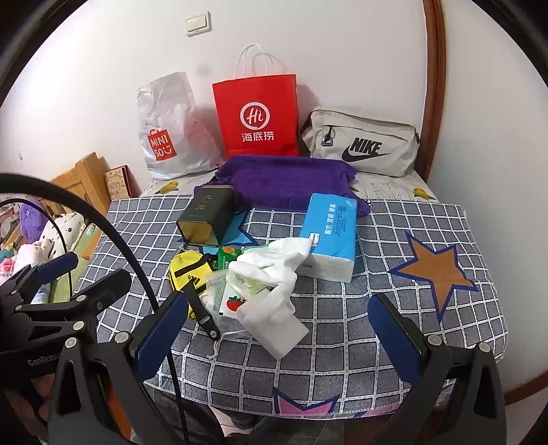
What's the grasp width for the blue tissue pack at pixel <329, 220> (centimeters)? 8.5 cm
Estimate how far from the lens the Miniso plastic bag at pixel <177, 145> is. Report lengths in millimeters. 514 mm
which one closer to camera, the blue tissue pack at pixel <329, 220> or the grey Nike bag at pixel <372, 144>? the blue tissue pack
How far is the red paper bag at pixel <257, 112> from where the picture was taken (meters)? 0.521 m
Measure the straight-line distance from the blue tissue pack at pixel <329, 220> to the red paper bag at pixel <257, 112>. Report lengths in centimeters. 39.7 cm
